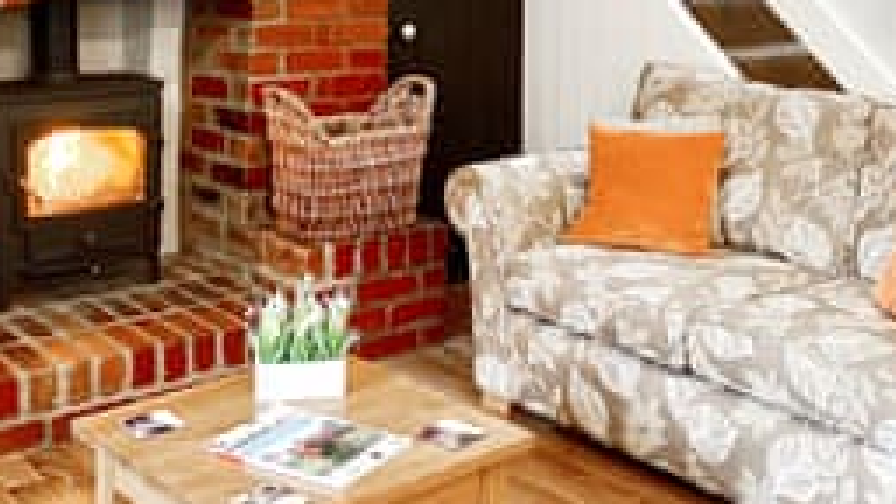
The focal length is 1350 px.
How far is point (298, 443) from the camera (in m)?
2.312
